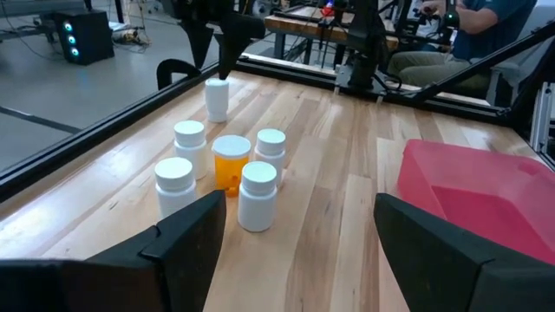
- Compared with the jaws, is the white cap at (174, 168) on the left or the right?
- Left
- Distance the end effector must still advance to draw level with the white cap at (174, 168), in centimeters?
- Around 16 cm
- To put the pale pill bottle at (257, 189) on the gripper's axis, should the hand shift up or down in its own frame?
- Down
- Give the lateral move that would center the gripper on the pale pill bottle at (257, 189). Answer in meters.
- 0.03 m to the left
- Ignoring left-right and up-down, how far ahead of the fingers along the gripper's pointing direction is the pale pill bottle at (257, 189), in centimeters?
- Around 16 cm
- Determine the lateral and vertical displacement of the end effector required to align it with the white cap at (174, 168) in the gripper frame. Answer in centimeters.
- 11 cm to the left / 5 cm down
